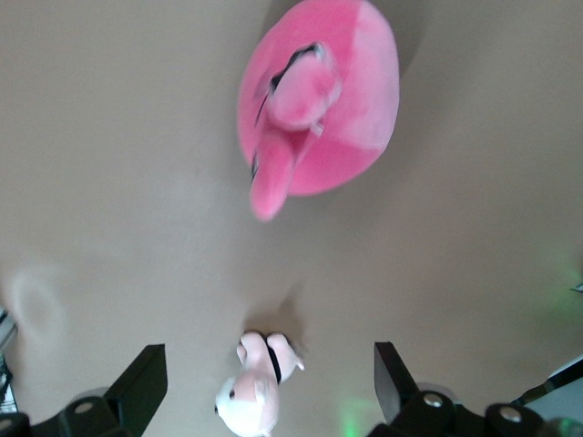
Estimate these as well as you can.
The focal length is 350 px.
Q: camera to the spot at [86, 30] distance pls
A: 36.5 cm
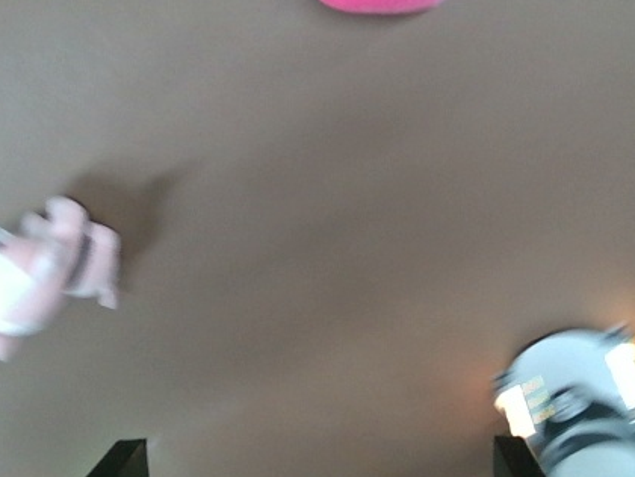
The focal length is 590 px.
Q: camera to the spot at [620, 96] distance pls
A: 60.1 cm
